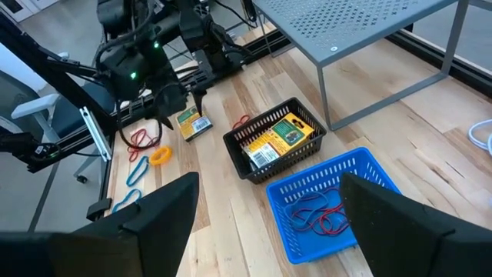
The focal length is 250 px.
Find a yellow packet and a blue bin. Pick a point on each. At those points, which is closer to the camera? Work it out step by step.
Yellow packet: at (289, 133), depth ≈ 44.2 cm
Blue bin: at (308, 246), depth ≈ 34.2 cm
Compare the depths: 34.2 < 44.2
Answer: blue bin
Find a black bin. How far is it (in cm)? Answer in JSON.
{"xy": [247, 133], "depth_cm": 47.4}
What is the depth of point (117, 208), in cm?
52.1
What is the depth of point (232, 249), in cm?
38.2
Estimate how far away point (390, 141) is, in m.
0.40
